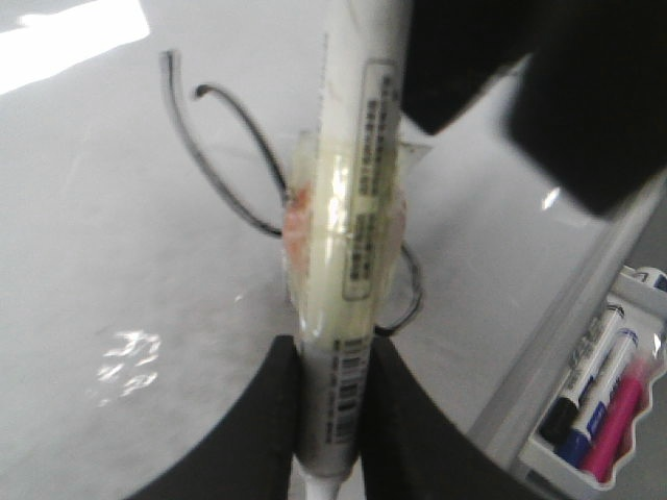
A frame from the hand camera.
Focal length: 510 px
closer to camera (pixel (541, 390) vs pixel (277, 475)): pixel (277, 475)
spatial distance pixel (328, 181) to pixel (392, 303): 12.1 cm
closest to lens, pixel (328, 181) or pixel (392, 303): pixel (328, 181)
